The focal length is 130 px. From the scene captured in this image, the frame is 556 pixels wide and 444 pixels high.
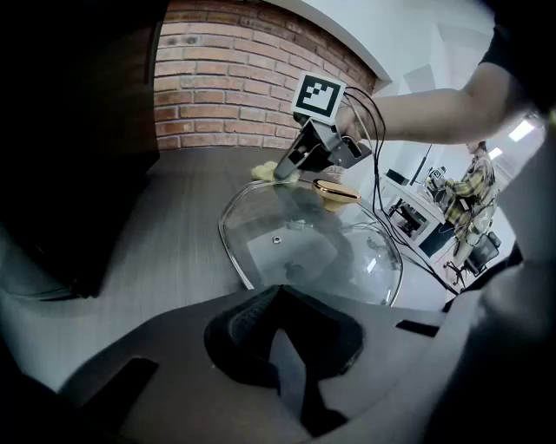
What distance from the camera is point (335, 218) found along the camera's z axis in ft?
0.794

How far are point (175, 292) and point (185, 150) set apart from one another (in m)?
0.547

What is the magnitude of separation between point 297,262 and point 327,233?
8.1 centimetres

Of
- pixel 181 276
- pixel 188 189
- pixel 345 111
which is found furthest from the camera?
pixel 188 189

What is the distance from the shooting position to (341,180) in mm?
1019

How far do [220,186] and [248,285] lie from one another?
0.213 m

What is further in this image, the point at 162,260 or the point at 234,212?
the point at 234,212

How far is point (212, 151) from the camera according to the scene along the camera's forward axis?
441mm

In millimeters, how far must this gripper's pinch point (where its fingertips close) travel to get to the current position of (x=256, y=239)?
75

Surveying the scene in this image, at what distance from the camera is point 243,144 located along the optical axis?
55.0 centimetres

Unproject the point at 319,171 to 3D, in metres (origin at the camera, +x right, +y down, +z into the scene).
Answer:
(0.086, -0.105, 0.261)

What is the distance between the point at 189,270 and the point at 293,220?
160 mm

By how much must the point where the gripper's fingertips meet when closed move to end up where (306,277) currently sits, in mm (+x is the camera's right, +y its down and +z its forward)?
(23, 10, 29)

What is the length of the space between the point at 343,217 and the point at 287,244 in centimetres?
14.8

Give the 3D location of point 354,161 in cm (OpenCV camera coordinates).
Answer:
(12.9, -10.1, 19.4)

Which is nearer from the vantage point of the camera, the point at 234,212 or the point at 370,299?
the point at 370,299

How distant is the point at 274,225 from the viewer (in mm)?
195

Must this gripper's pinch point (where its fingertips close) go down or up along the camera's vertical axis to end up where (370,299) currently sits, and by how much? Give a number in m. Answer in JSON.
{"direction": "down", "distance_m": 0.042}

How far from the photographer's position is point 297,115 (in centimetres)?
19.4

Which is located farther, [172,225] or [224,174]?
[224,174]

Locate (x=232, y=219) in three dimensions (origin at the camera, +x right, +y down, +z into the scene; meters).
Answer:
(-0.068, -0.001, 0.188)

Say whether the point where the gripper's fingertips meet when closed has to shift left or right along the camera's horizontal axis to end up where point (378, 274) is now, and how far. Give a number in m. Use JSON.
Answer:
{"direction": "right", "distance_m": 0.135}

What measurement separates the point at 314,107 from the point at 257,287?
0.238 metres

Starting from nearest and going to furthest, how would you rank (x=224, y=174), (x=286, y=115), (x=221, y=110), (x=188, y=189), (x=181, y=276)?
(x=181, y=276), (x=188, y=189), (x=224, y=174), (x=221, y=110), (x=286, y=115)

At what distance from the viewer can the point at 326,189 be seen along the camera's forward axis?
0.519ft

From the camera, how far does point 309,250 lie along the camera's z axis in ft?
0.563

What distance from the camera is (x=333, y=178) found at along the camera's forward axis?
436 mm
